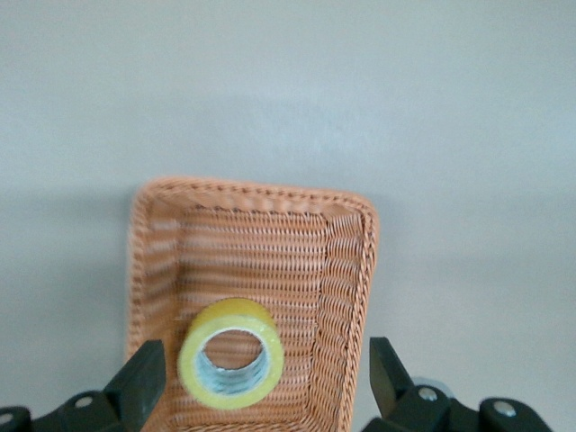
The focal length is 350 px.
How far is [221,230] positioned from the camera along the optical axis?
0.393 m

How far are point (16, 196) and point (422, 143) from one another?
456 mm

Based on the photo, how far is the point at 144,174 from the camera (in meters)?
0.380

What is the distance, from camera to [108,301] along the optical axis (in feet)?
1.295

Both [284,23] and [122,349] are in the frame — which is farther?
[122,349]

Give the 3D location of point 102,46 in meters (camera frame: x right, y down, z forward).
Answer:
(-0.194, -0.177, 0.356)

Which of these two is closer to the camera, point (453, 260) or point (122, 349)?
point (122, 349)

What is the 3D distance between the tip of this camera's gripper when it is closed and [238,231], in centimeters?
24.1

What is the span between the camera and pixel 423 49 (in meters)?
0.398

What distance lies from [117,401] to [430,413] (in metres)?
0.096

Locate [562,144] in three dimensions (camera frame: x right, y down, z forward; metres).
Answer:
(0.344, -0.092, 0.436)

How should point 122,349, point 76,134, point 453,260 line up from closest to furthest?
point 76,134, point 122,349, point 453,260

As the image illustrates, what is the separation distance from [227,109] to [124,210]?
0.520 feet

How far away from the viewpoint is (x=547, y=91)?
0.424 metres

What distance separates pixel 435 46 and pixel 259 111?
21.7 cm

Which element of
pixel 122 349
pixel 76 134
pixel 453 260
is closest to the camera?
pixel 76 134

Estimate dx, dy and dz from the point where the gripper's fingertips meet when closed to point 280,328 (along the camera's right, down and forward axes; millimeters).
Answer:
(-1, 76, 260)

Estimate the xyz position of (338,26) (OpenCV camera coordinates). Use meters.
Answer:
(0.054, -0.211, 0.383)

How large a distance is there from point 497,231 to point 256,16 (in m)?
0.388

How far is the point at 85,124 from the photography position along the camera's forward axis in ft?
1.198

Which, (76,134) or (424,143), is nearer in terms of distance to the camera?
(76,134)

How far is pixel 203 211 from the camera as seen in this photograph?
38.6 centimetres

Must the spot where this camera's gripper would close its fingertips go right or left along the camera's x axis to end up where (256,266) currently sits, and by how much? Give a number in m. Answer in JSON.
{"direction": "left", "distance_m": 0.028}

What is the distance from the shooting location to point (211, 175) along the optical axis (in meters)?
0.389

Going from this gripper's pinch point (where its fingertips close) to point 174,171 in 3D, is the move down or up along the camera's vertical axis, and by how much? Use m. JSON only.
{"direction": "up", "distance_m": 0.111}

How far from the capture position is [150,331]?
36.2 cm

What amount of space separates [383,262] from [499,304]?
0.175m
